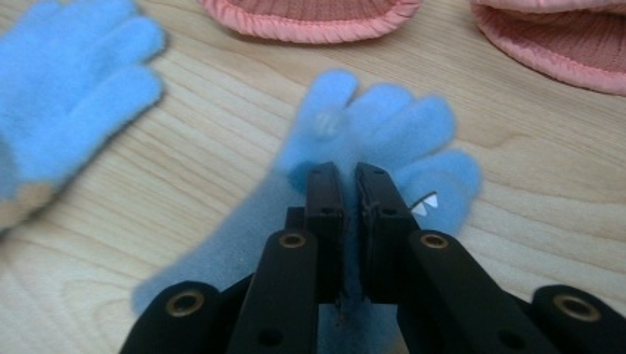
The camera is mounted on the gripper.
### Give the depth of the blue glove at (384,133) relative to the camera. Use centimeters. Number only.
10.7

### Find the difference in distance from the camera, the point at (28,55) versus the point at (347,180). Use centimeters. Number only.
3.9

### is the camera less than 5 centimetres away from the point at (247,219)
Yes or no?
No.

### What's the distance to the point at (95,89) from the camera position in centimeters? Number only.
13.2

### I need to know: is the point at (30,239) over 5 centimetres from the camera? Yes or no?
Yes.

